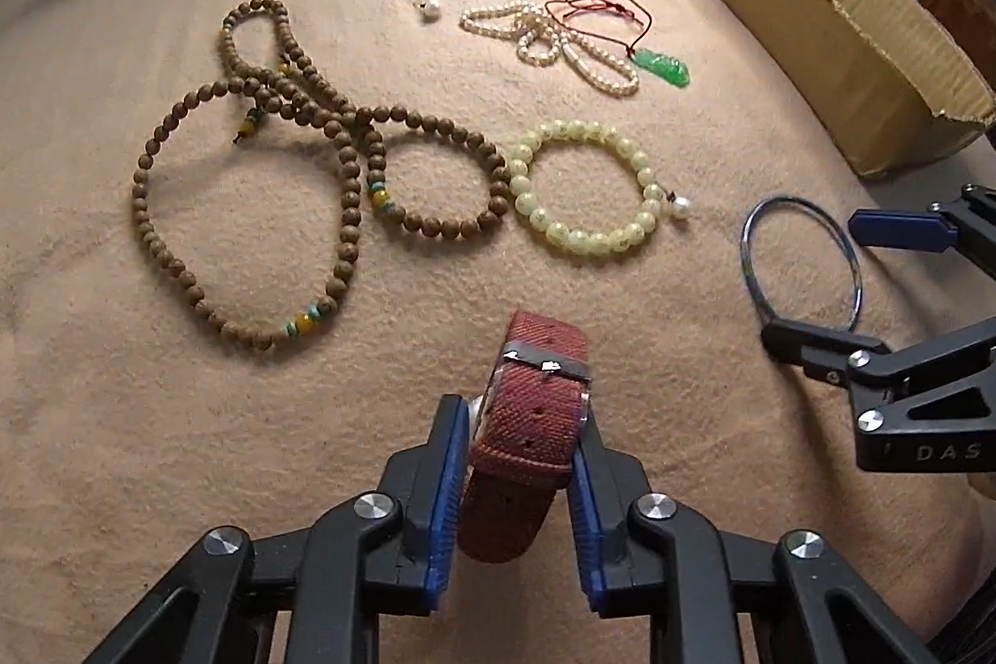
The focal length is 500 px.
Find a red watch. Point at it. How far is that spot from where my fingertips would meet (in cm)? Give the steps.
Where the fingertips would meet: pixel (509, 416), depth ≈ 13.1 cm
Red watch: pixel (533, 411), depth ≈ 9.7 cm
Forward = object depth - fingertip depth = 9.7 - 13.1 = -3.4 cm
Right of the fingertips ≈ 0.5 cm
Down from the fingertips ≈ -1.0 cm
Total distance = sqrt(forward^2 + right^2 + down^2) = sqrt((-3.4)^2 + 0.5^2 + (-1.0)^2) = 3.6 cm
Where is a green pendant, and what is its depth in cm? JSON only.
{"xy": [672, 69], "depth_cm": 22.3}
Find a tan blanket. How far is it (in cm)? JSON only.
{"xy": [107, 408], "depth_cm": 12.5}
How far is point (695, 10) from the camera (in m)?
0.255
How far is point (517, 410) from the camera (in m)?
0.097
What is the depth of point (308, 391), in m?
0.141
